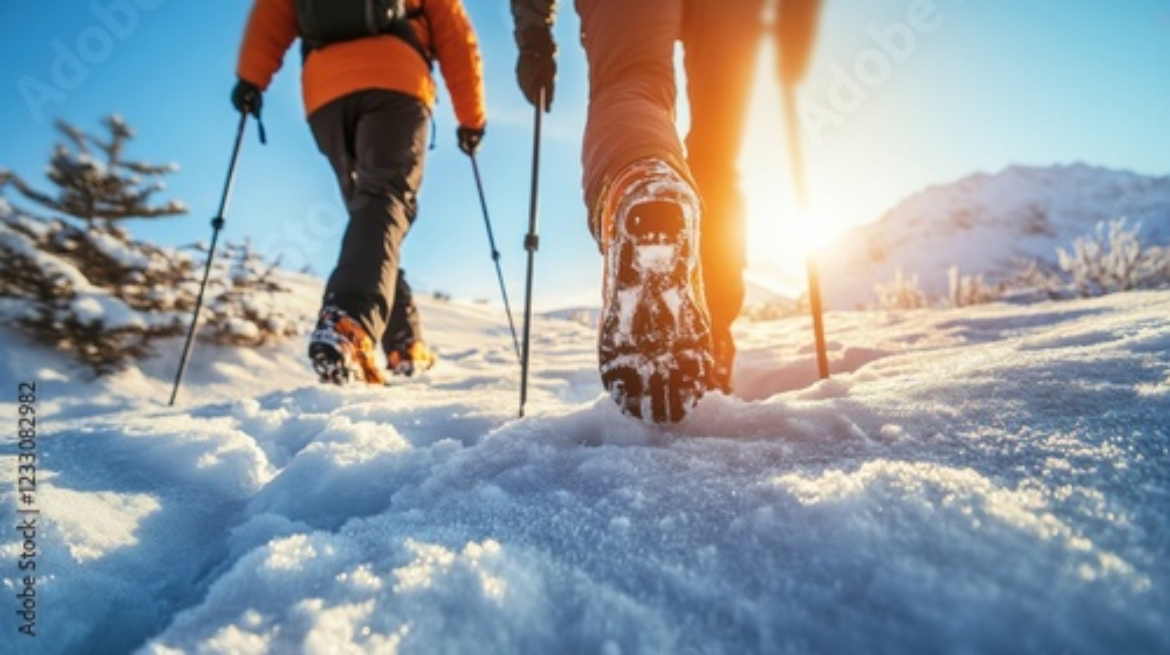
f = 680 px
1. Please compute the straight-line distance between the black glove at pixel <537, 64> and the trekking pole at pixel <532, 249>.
Roughly 1.6 feet
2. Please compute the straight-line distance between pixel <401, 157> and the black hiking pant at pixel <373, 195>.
Roughly 0.5 feet
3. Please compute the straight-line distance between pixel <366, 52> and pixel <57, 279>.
Roughly 6.4 feet
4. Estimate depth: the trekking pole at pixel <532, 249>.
Roughly 6.1 feet
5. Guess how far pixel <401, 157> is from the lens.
Roughly 7.0 feet
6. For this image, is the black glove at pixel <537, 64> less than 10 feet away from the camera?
Yes
